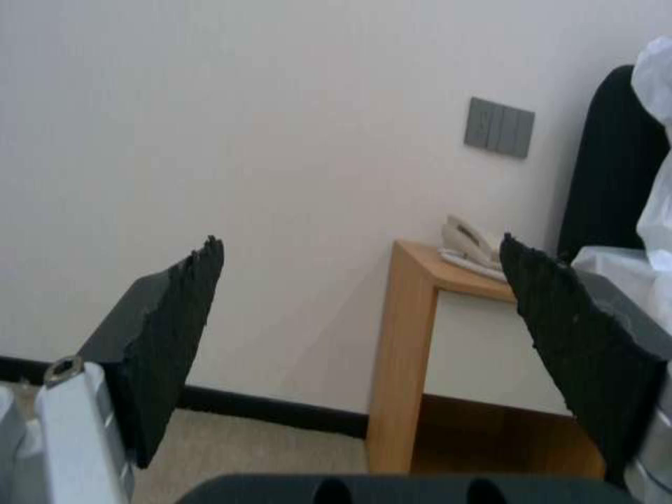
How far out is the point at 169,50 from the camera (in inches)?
30.85

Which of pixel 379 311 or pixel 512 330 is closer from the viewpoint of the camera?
pixel 512 330

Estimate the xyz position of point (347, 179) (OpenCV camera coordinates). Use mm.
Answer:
(24, -133, 858)

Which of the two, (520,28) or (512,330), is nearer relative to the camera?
(512,330)

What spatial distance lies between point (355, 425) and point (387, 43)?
2.492ft

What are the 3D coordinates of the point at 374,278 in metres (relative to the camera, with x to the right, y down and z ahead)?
(0.097, 0.057, 0.907)

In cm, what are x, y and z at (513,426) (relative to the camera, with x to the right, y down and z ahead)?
(46.6, 35.2, 90.4)

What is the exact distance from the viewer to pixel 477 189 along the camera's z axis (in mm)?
878

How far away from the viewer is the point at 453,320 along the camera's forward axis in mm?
587

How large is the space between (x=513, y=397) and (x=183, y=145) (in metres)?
0.819

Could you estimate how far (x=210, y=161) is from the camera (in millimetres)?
831

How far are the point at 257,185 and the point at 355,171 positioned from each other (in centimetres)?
24.3

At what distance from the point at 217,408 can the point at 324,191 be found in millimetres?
534

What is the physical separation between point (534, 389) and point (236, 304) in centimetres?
68.9

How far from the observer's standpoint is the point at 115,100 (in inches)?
31.29

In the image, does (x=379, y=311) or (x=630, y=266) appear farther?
(x=379, y=311)

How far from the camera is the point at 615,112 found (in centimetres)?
76.6

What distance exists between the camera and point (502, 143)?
0.861 metres

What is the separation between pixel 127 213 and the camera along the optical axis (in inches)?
33.11

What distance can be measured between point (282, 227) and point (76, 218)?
50.6cm

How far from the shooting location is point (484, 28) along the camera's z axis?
0.811 meters
